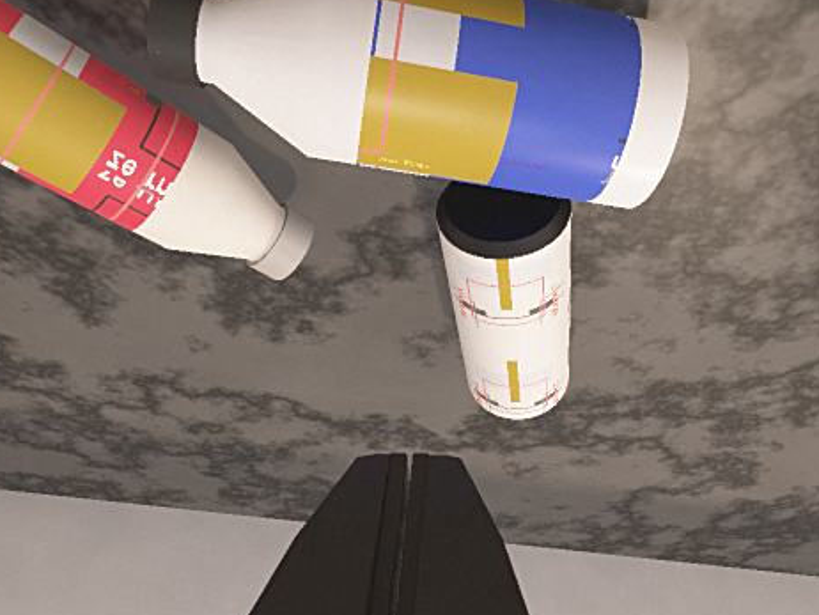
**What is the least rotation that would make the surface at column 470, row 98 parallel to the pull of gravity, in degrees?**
61°.

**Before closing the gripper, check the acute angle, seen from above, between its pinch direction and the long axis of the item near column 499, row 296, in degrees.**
85°.

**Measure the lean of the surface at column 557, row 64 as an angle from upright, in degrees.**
35°.

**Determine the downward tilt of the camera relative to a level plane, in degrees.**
37°.

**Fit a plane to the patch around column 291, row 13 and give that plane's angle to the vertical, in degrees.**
26°.

